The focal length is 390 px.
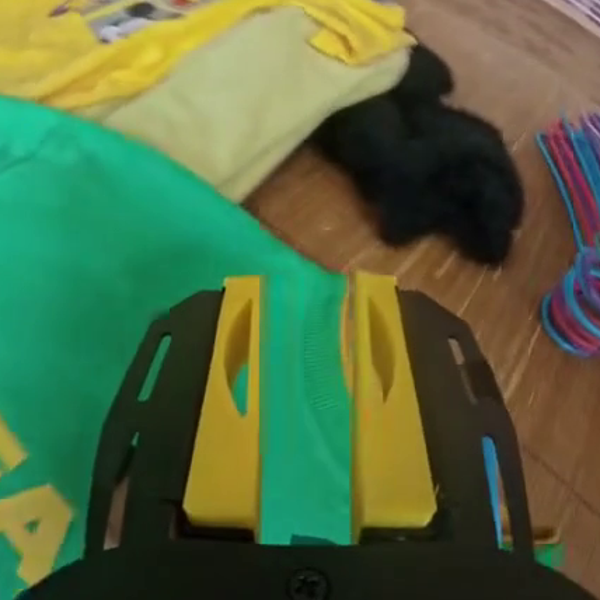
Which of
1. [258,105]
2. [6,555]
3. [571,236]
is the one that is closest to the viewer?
[6,555]

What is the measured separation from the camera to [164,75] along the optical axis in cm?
29.7

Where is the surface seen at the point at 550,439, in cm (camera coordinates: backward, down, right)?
(-27.7, 11.9, 20.8)

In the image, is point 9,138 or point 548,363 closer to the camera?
point 9,138

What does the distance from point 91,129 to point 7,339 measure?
0.152m

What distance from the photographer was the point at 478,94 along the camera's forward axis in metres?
0.540

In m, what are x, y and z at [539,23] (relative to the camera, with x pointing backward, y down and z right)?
(-0.941, -0.901, 0.783)

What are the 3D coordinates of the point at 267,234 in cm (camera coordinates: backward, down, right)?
(-27.3, -4.6, -2.3)

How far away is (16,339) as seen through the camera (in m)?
0.190

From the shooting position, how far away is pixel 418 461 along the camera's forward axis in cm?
6.8

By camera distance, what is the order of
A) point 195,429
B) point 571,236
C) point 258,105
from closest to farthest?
point 195,429 → point 258,105 → point 571,236

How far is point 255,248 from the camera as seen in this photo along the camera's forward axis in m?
0.265

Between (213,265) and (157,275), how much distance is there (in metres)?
0.037

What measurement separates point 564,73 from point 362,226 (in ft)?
2.794

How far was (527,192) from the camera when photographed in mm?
429

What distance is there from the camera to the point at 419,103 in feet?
1.209

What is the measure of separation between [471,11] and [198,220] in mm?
1039

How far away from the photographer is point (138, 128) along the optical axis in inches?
10.55

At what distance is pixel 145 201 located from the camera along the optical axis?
242mm

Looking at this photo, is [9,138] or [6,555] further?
[9,138]

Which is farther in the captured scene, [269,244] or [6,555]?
[269,244]

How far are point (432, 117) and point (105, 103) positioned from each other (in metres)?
0.309

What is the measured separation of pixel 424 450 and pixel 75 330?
0.656ft
